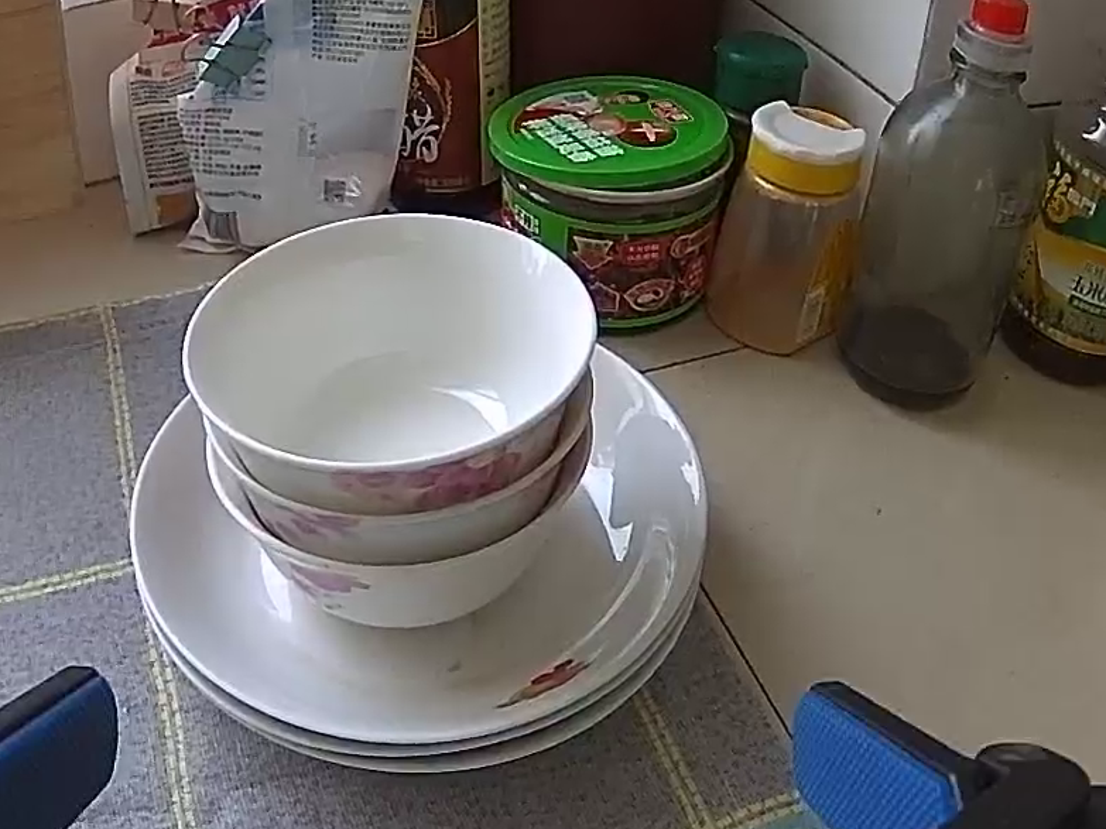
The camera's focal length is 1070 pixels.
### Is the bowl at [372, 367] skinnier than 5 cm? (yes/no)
No

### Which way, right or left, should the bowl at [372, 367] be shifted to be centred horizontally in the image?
Right

